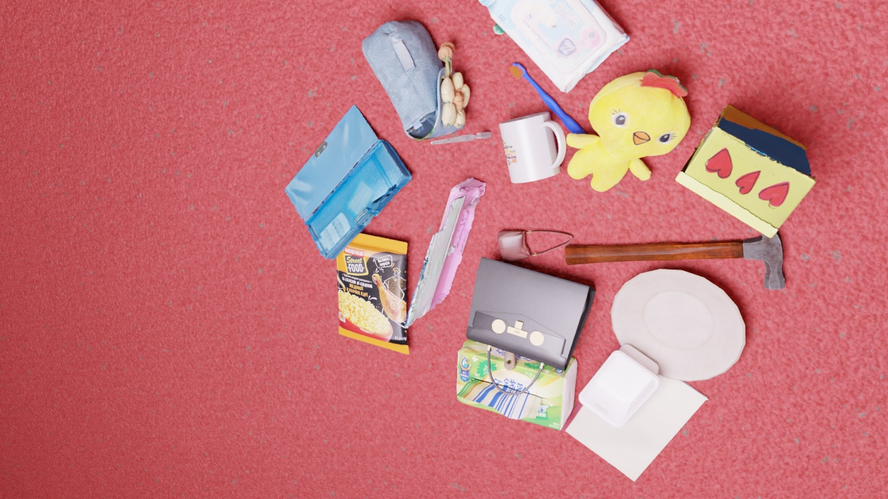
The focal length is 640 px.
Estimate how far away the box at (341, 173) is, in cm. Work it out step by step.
Endpoints: (305, 225), (388, 142)
Real size ≈ 20.8 cm
Size in the image = √((388 − 305)² + (225 − 142)²) = 117 px
Depth = focal length × real size ÷ size in the image = 640 × 20.8 ÷ 117 = 113.8 cm
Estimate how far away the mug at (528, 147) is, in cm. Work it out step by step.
Endpoints: (527, 115), (541, 179)
Real size ≈ 9.6 cm
Size in the image = √((541 − 527)² + (179 − 115)²) = 66 px
Depth = focal length × real size ÷ size in the image = 640 × 9.6 ÷ 66 = 93.1 cm
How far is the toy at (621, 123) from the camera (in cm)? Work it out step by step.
Endpoints: (669, 75), (580, 179)
Real size ≈ 18.7 cm
Size in the image = √((669 − 580)² + (179 − 75)²) = 137 px
Depth = focal length × real size ÷ size in the image = 640 × 18.7 ÷ 137 = 87.4 cm
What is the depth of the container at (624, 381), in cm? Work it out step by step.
Endpoints: (646, 356), (598, 415)
Real size ≈ 11.9 cm
Size in the image = √((646 − 598)² + (415 − 356)²) = 76 px
Depth = focal length × real size ÷ size in the image = 640 × 11.9 ÷ 76 = 100.2 cm
